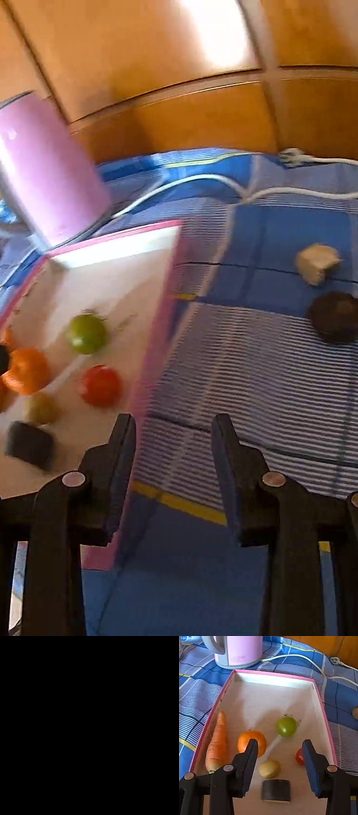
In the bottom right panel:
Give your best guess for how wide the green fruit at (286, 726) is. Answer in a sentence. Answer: My estimate is 3.3cm.
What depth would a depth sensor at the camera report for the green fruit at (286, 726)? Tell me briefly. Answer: Maybe 20.1cm.
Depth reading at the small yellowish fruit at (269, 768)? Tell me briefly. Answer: Maybe 15.7cm.
